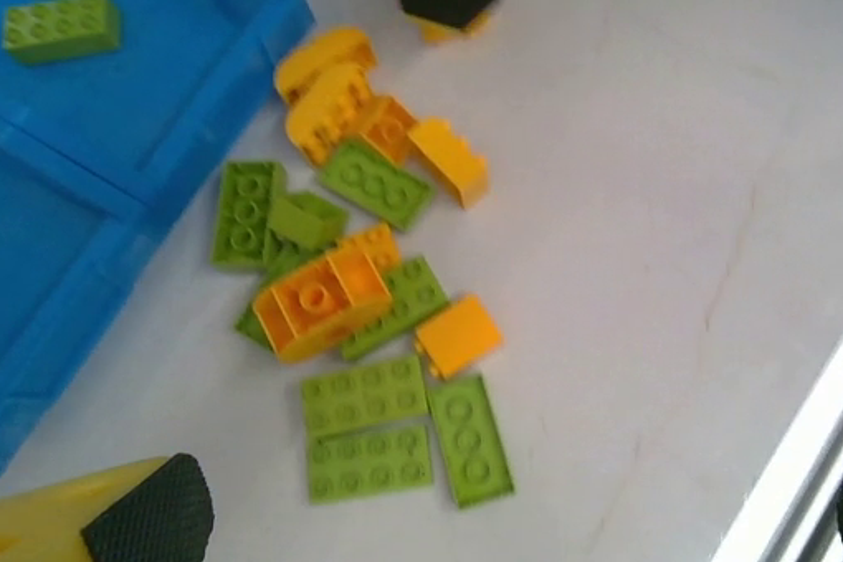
Suppose a caption reads 'the green lego at (65, 28) appears on the right side of the lime green brick at (351, 466)'. Is the caption correct? No.
If the photo is revealed on screen with a downward wipe, which of the lime green brick at (351, 466) or the green lego at (65, 28) shows up first? The green lego.
Does a band rising from the image's bottom edge touch the green lego at (65, 28) before it touches the lime green brick at (351, 466)? No.
